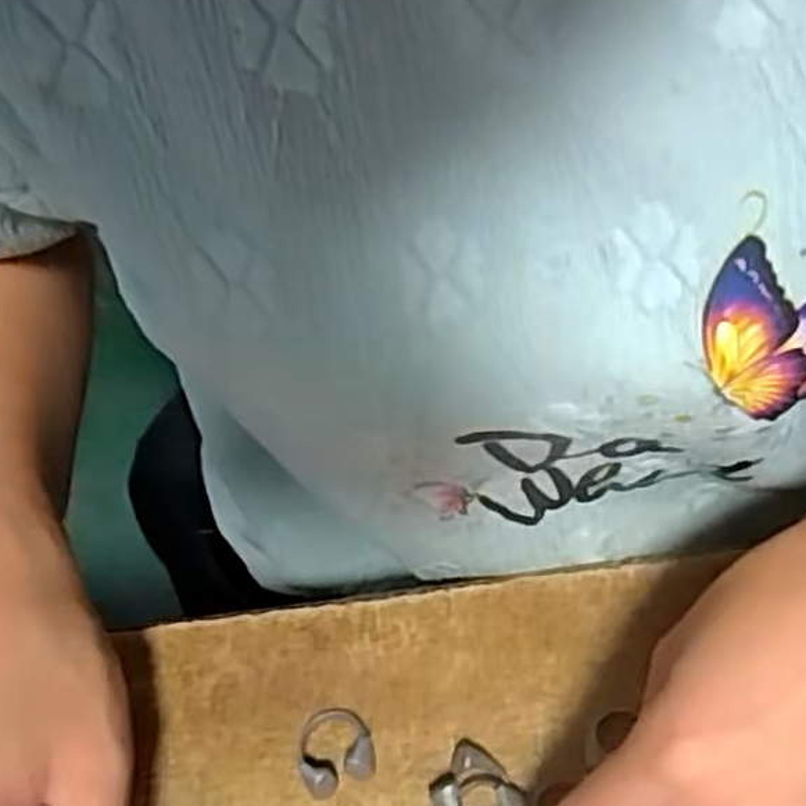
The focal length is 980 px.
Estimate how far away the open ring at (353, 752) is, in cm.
30.7
